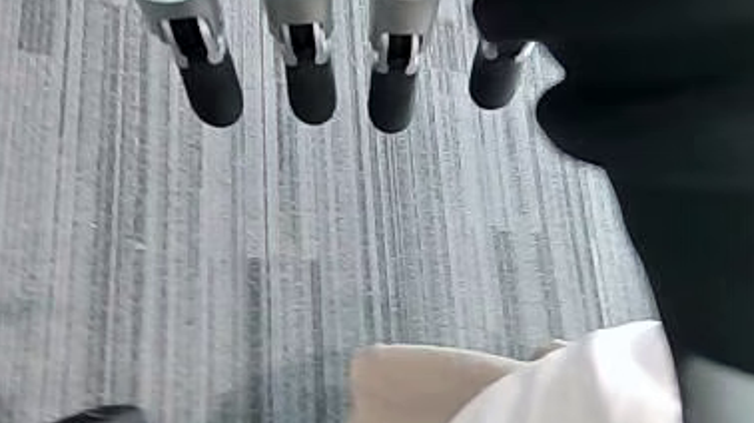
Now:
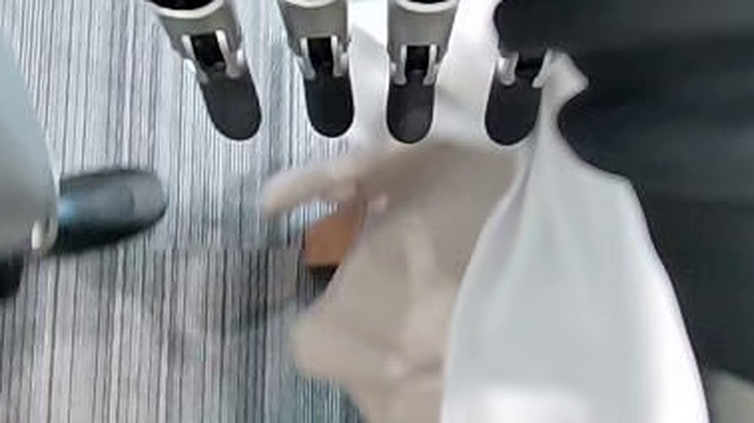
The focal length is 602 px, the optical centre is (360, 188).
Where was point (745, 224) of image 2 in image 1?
on the gripper
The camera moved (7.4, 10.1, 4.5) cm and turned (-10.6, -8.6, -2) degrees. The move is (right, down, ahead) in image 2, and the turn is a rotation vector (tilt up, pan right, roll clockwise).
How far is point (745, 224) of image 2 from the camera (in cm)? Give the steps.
In image 1: it moves with the camera, so can't triangulate
Depth by eye ≈ 6.3 cm
